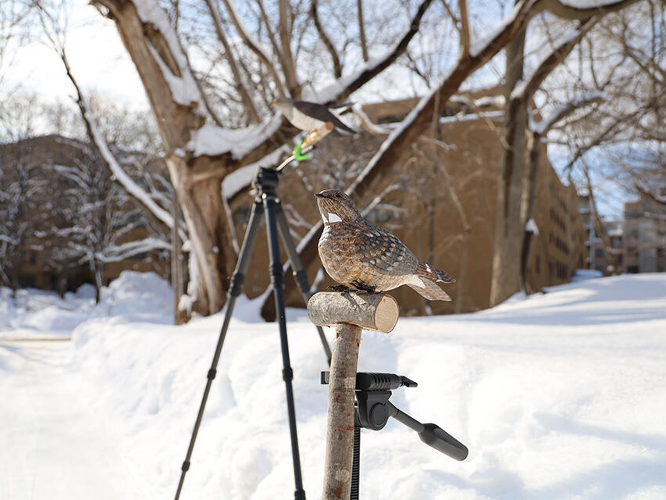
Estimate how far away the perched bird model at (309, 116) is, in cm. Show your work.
Opposite edges: (273, 102), (356, 132)
Real size ≈ 41.5 cm
Apparent size = sqrt((356 - 273)^2 + (132 - 102)^2) = 88 px
Focal length ≈ 490 px
Depth = focal length * real size / apparent size = 490 * 41.5 / 88 = 231.1 cm
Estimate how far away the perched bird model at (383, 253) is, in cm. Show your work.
Opposite edges: (314, 194), (450, 301)
Real size ≈ 45.4 cm
Apparent size = sqrt((450 - 314)^2 + (301 - 194)^2) = 173 px
Depth = focal length * real size / apparent size = 490 * 45.4 / 173 = 128.6 cm
